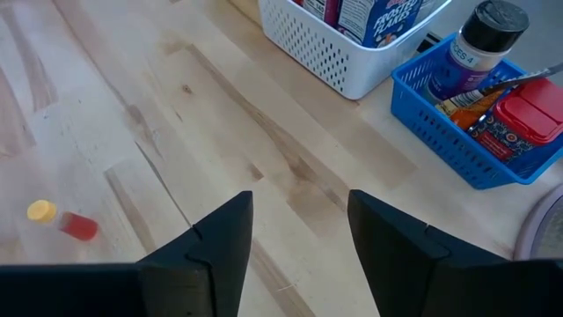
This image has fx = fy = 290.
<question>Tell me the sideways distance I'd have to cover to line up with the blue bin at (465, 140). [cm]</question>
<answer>15.4 centimetres to the right</answer>
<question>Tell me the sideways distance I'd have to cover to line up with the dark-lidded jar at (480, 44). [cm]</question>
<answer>16.5 centimetres to the right</answer>
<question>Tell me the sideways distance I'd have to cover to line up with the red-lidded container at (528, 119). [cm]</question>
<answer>18.8 centimetres to the right</answer>
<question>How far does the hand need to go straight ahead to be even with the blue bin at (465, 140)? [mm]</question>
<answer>Approx. 147 millimetres</answer>
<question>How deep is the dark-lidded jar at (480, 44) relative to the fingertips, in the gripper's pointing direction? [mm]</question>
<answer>Approx. 172 millimetres</answer>
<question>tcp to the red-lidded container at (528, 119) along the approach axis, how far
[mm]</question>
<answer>Approx. 127 millimetres</answer>
